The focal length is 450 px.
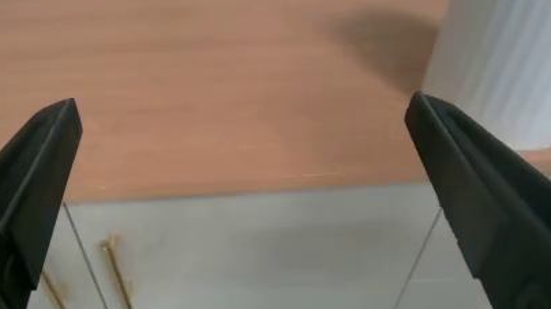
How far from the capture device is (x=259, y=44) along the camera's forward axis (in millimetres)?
576

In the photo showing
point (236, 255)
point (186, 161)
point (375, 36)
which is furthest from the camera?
point (375, 36)

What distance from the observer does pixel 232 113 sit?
0.462 meters

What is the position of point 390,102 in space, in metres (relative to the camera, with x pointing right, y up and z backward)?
(0.123, 0.057, -0.497)

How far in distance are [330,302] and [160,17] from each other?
474 millimetres

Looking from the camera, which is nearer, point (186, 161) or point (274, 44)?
point (186, 161)

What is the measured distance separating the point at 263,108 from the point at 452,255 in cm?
31.0

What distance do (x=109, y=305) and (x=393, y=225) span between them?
1.173 feet

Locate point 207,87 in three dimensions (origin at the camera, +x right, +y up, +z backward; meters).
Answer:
(-0.077, 0.077, -0.494)

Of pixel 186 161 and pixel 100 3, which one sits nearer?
pixel 186 161

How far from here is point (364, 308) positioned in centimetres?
66.0

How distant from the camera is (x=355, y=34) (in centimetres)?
61.2

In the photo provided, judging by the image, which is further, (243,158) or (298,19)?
(298,19)

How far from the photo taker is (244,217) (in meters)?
0.445

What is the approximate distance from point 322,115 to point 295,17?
238mm

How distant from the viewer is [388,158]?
0.430 m

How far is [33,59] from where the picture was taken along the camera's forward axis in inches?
20.27

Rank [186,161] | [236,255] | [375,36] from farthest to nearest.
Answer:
[375,36]
[236,255]
[186,161]

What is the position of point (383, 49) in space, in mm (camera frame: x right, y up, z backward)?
(139, 137, -586)

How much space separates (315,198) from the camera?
1.442 ft

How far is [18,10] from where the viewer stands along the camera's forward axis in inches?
24.16

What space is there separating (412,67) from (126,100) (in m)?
0.344

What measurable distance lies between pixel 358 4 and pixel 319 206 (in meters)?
0.378
